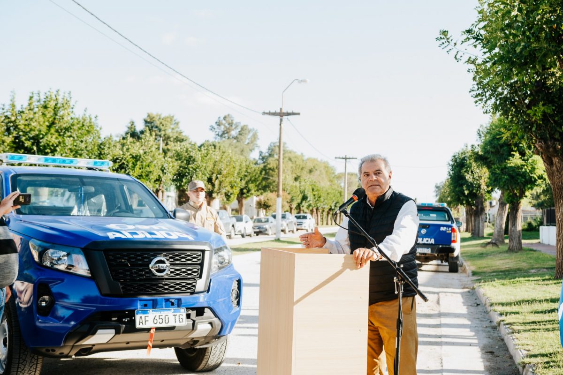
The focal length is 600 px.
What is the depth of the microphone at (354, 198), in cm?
358.0
